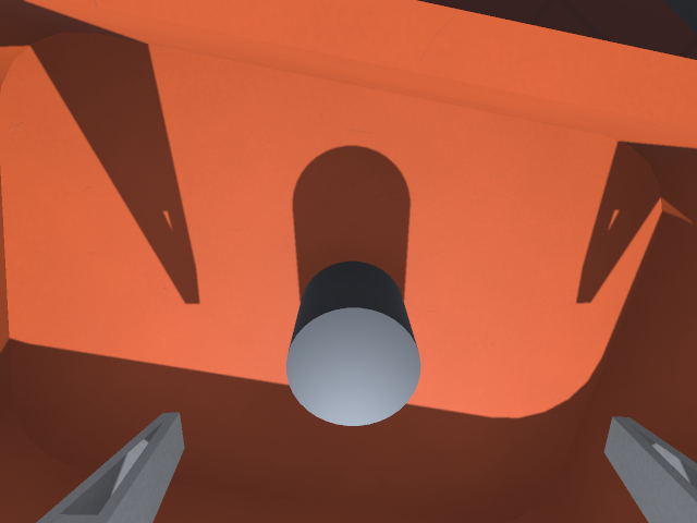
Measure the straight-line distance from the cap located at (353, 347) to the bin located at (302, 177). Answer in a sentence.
In the real scene, the cap located at (353, 347) and the bin located at (302, 177) are separated by 4.4 cm, point to point.

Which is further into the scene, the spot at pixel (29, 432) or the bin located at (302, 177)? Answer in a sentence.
Of the spot at pixel (29, 432) and the bin located at (302, 177), the more distant from the viewpoint is the spot at pixel (29, 432).

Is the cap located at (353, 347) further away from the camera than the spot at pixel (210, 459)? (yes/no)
No

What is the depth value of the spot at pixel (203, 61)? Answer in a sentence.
Seen from the camera, the spot at pixel (203, 61) lies at a depth of 10.1 cm.

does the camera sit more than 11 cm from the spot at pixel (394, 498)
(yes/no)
Yes

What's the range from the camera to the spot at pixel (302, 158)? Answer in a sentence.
The estimated depth of the spot at pixel (302, 158) from the camera is 10.8 cm.

